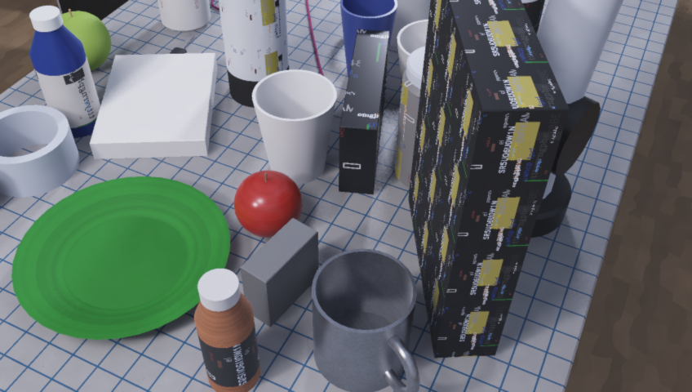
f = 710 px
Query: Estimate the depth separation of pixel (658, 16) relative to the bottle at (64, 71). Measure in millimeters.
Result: 273 millimeters
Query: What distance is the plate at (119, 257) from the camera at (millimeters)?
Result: 697 millimeters
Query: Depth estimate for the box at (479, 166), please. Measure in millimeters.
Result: 464 millimeters
